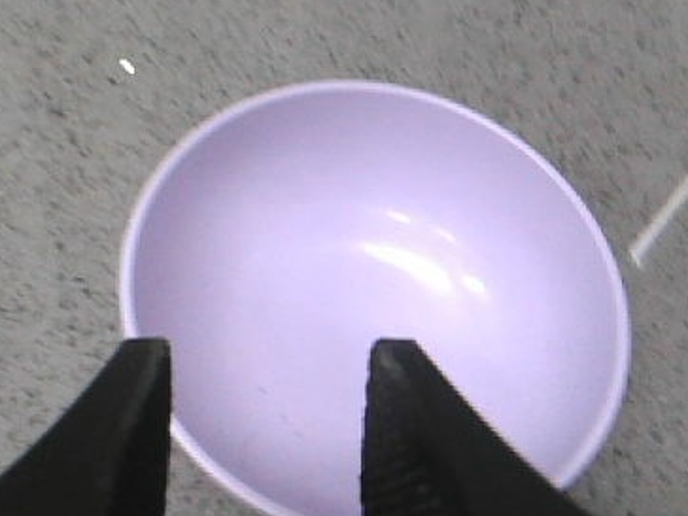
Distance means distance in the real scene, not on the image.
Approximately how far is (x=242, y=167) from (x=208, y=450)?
0.088 m

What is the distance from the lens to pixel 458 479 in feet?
0.286

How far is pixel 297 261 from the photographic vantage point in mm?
292

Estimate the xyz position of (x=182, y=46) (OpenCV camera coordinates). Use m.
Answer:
(-0.062, -0.081, 0.351)

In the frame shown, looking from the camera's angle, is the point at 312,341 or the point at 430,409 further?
the point at 312,341

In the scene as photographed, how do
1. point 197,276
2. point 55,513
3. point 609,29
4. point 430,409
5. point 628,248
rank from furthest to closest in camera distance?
point 609,29
point 628,248
point 197,276
point 430,409
point 55,513

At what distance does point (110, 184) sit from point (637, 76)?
215mm

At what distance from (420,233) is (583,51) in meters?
0.137

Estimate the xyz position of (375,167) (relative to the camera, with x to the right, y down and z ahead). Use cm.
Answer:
(1.0, -2.8, 29.2)

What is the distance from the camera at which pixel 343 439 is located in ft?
0.897

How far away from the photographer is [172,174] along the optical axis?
254 millimetres

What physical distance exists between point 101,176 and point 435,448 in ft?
0.809

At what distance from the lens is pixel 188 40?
0.353 metres

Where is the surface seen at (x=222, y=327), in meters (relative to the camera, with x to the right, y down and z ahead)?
(-0.035, 0.020, 0.274)

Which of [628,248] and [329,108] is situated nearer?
[329,108]

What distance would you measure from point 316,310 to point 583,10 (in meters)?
0.196

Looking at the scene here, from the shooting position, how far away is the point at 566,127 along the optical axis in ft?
1.189

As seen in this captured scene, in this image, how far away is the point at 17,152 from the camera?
317 millimetres

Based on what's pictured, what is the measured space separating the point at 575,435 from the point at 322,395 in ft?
0.240

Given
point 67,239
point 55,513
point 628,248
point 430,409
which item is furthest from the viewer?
point 628,248

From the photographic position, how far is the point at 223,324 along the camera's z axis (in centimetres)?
27.5

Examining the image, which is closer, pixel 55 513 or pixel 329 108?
pixel 55 513

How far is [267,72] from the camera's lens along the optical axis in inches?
13.79
